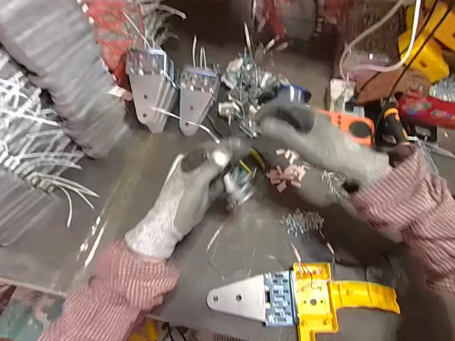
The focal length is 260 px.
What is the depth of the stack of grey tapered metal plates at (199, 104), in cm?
55.1
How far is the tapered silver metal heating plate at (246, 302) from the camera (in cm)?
40.9
